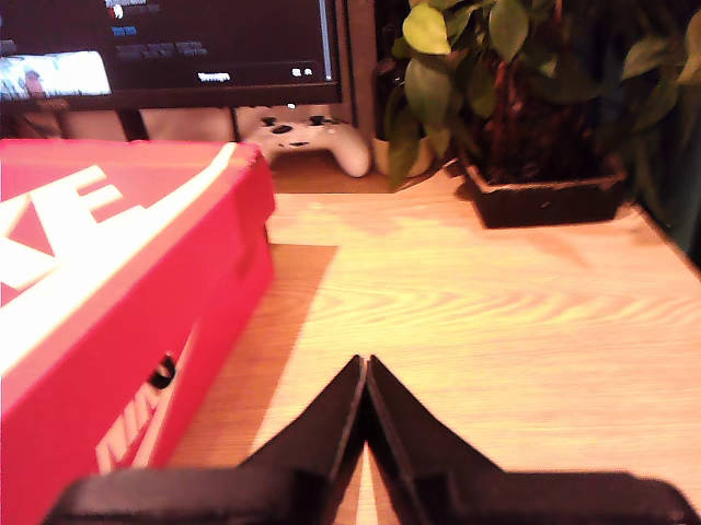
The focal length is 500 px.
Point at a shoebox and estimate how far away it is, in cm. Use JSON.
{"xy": [137, 268], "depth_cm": 23.2}
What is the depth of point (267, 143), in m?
0.571
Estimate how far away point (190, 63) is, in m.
0.439
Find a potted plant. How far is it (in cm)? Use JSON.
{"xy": [551, 93], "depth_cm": 41.3}
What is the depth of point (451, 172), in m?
0.560
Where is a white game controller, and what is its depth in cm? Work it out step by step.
Pixel: (320, 131)
Opposite edges: (254, 132), (369, 152)
Apparent size = √((369 - 254)² + (152 - 132)²) = 117 px
True size ≈ 13.8 cm
Depth = focal length × true size / apparent size = 500 × 13.8 / 117 = 59.0 cm
